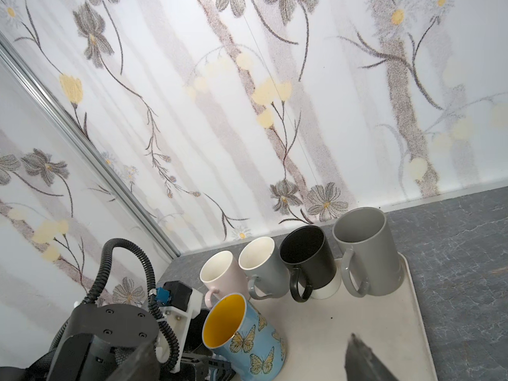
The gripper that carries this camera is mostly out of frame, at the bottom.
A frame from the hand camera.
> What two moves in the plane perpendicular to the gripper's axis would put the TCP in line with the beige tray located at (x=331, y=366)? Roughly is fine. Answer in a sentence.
To center the beige tray located at (x=331, y=366) on the tool axis, the gripper moves 5 in to the right and 11 in down.
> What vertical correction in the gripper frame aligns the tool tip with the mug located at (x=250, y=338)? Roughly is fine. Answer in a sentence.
The up/down offset of the mug located at (x=250, y=338) from the tool axis, in the gripper's frame, is 9 in down.
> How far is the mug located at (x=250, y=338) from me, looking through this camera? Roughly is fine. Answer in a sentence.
In camera coordinates, the mug located at (x=250, y=338) has a depth of 15 in.
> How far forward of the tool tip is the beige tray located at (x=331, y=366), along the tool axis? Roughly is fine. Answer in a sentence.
The approach-axis offset between the TCP and the beige tray located at (x=331, y=366) is 7 in.
